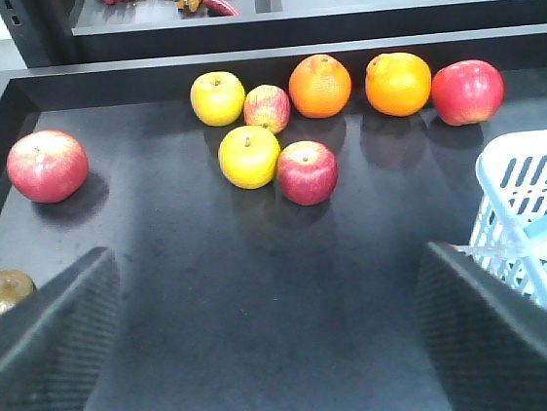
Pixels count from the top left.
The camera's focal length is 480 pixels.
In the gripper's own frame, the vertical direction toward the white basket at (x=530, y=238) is down.
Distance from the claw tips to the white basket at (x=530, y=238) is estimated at 33.5 centimetres.
